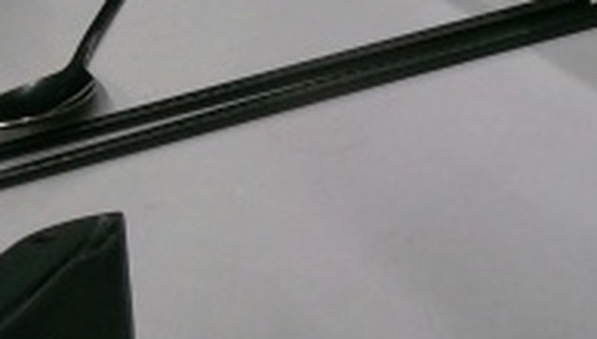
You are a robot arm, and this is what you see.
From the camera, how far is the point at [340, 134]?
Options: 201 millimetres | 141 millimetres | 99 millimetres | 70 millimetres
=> 201 millimetres
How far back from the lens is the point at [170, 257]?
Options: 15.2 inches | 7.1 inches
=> 7.1 inches
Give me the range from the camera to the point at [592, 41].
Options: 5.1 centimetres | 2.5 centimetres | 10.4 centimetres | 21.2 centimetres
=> 21.2 centimetres
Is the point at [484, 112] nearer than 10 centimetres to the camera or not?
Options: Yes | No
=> No
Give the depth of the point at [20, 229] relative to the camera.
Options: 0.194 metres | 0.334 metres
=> 0.194 metres
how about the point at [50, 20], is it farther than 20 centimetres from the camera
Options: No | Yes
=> Yes
